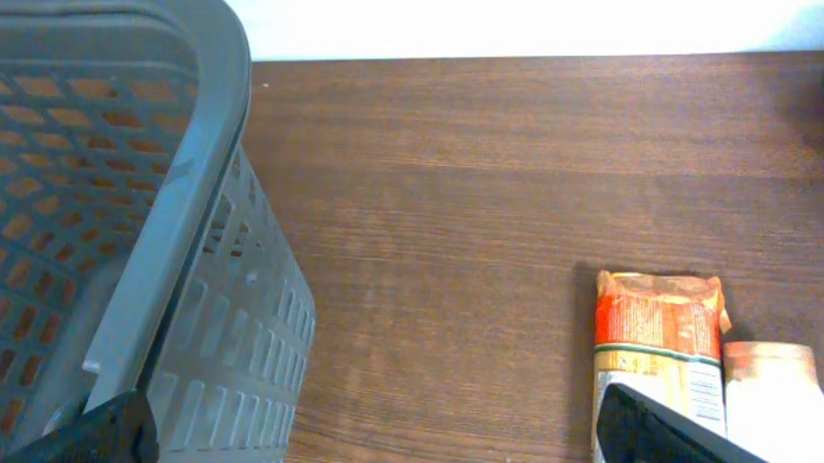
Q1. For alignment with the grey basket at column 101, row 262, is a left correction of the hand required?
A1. yes

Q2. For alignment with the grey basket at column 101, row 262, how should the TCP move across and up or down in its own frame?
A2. left by 272 millimetres; down by 130 millimetres

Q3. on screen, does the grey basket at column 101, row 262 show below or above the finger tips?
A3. above

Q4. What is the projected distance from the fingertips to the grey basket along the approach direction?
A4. 318 millimetres

